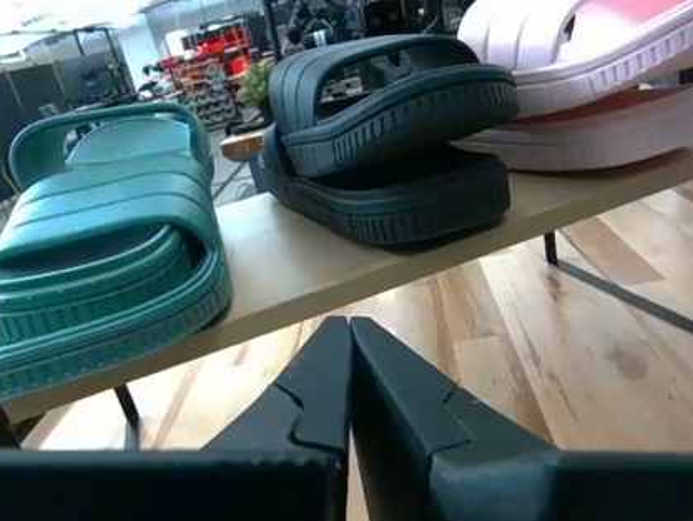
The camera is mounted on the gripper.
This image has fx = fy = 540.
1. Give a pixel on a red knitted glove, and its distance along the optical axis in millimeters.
Red knitted glove not visible
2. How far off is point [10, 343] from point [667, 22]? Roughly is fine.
~280 millimetres
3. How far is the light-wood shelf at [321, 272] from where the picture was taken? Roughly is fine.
~254 millimetres
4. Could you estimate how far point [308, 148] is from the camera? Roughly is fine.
~251 millimetres
